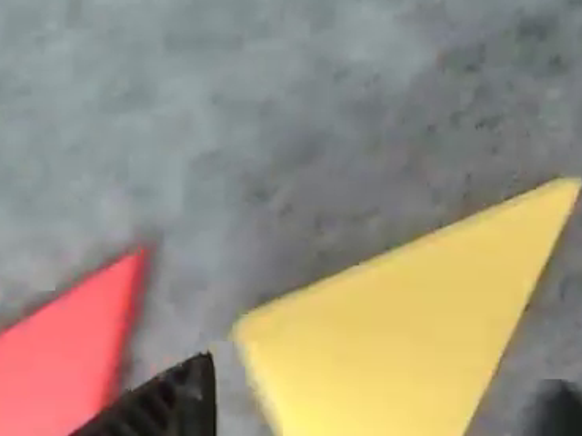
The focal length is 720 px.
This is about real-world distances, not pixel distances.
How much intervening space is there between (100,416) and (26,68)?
0.072m

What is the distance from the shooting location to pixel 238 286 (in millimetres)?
144

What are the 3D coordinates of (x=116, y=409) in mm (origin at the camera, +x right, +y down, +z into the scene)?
(-26, 28, 104)

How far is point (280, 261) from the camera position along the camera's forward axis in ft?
0.473

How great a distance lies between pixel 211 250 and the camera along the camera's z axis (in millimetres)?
143

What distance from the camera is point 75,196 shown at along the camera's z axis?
141 millimetres

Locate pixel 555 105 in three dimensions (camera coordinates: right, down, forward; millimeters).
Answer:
(51, -22, 143)

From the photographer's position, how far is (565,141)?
14.4cm

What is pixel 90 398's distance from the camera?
0.444 feet

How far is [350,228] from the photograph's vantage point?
144 mm

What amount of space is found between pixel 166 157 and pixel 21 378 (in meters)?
0.051

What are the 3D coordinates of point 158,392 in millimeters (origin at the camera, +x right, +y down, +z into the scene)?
(-20, 27, 109)

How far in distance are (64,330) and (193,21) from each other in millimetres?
64

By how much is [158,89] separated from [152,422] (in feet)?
0.218

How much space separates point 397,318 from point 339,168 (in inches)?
1.25

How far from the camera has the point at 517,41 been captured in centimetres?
14.2

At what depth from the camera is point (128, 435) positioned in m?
0.099

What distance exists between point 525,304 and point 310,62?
0.063 m
